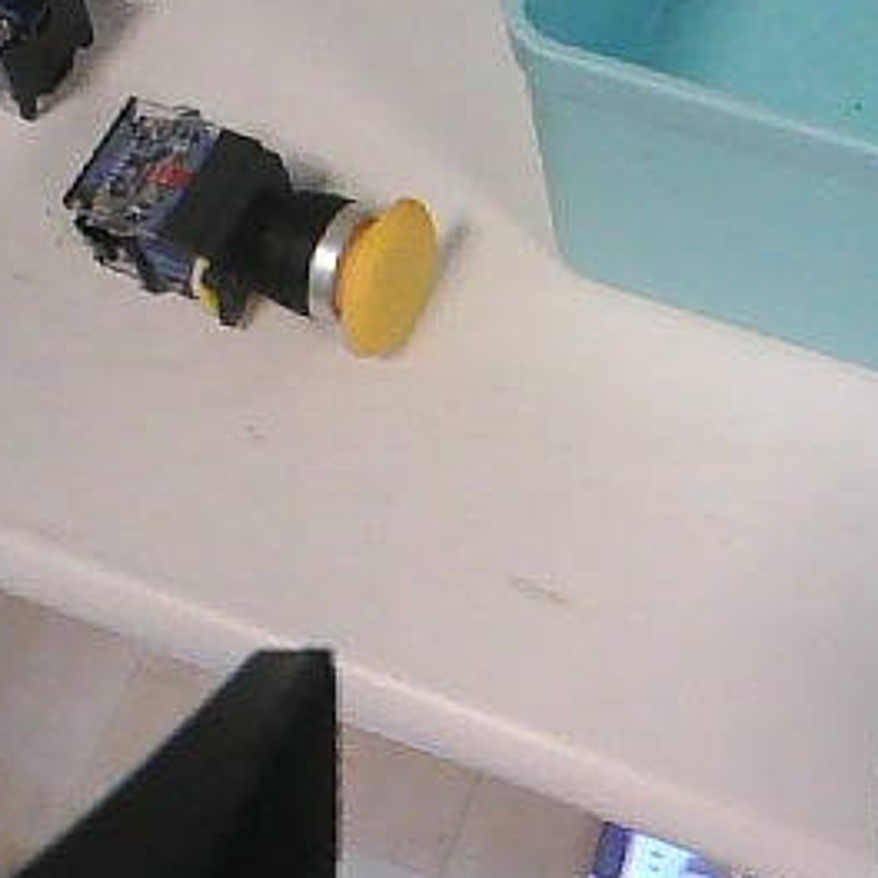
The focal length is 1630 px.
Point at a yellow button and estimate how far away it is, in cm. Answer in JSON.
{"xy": [394, 261], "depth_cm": 37.3}
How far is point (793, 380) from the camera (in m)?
0.394
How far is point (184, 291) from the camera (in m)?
0.390
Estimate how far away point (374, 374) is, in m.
0.390
